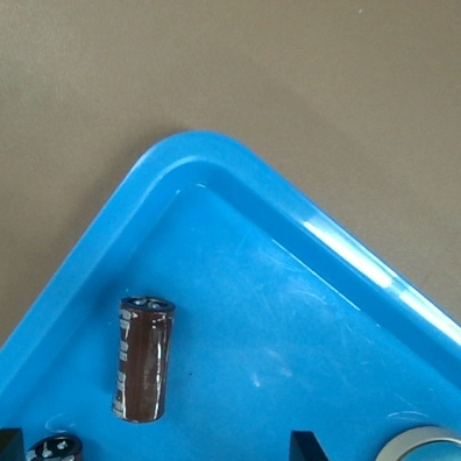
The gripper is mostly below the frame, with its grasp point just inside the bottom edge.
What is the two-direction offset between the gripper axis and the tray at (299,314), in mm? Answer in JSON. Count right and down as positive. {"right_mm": 75, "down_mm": -37}
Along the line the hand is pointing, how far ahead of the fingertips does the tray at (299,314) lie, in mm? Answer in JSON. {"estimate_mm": 93}
